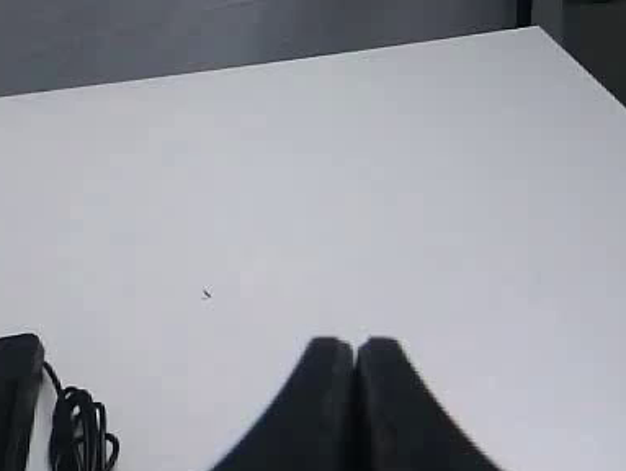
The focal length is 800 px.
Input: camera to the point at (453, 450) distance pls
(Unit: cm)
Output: Approximately 8.3 cm
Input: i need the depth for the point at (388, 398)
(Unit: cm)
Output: Approximately 9.5 cm
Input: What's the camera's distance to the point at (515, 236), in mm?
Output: Approximately 424 mm
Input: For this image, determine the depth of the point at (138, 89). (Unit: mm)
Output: Approximately 619 mm
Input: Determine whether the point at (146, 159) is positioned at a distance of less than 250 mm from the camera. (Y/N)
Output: N
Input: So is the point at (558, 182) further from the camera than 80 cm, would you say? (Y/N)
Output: N
